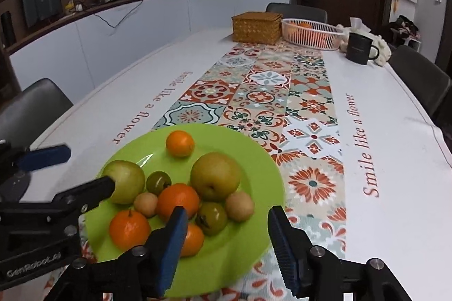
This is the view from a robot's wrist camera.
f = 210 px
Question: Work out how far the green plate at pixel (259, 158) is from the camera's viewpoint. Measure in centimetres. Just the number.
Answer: 23.9

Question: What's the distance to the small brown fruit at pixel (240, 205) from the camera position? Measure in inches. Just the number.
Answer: 7.2

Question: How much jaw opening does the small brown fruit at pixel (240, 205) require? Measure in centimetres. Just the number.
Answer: 2.8

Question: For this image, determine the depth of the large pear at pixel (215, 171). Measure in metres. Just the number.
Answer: 0.193

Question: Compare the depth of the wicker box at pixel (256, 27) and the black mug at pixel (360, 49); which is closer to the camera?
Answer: black mug

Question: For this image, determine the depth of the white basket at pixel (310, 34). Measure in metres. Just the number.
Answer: 0.598

